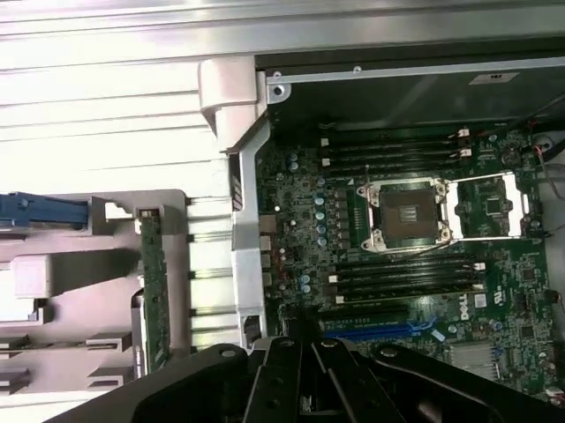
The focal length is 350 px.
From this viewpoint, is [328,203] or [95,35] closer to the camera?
[328,203]

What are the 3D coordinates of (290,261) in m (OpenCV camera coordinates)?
(0.008, 0.046, 0.352)

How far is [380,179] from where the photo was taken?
0.36 meters

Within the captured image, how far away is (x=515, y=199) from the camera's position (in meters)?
0.31

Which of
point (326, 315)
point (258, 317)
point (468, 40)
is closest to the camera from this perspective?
point (258, 317)

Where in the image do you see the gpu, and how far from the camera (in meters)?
(156, 292), 0.313 meters

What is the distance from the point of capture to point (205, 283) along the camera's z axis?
0.37 meters

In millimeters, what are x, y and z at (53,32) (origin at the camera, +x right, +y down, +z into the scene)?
(-257, -207, 386)

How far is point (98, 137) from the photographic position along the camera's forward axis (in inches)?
14.95

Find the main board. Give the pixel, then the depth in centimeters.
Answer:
(397, 265), 35.4 centimeters

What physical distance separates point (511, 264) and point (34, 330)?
501 millimetres

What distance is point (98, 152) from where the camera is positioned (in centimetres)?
37.9

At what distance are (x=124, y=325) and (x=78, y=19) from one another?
0.34m

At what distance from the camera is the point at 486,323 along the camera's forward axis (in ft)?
1.16

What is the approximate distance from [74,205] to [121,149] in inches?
3.75

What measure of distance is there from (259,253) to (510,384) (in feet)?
1.06

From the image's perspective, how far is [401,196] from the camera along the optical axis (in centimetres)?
35.7

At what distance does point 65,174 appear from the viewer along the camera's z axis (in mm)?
378
